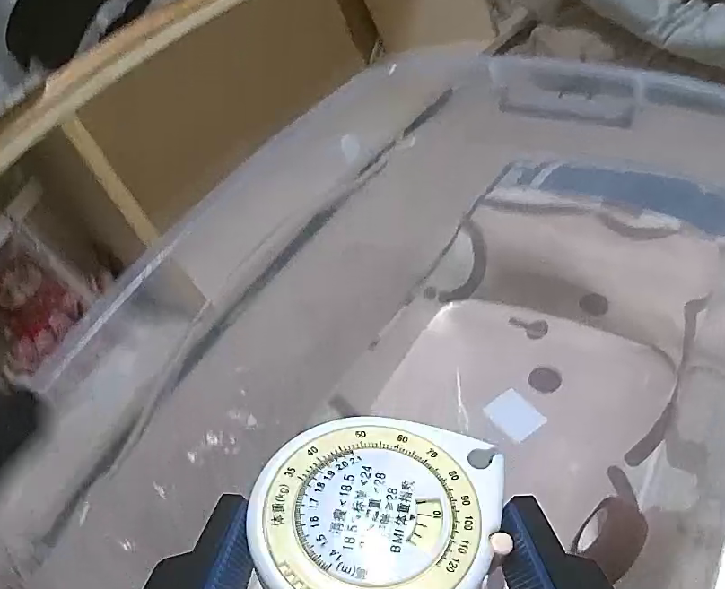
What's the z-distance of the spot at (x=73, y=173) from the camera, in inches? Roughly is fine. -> The depth of the spot at (x=73, y=173) is 18 inches.
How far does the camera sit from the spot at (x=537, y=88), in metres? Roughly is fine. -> The spot at (x=537, y=88) lies at roughly 0.32 metres from the camera.
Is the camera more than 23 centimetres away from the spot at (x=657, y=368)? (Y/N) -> Y
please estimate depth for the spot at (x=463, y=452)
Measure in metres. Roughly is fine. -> The spot at (x=463, y=452) is at a depth of 0.12 metres.
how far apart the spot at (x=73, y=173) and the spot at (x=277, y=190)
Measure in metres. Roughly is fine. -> The distance from the spot at (x=73, y=173) to the spot at (x=277, y=190) is 0.28 metres.
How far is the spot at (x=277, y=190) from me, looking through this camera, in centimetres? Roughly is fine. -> Seen from the camera, the spot at (x=277, y=190) lies at a depth of 31 centimetres.
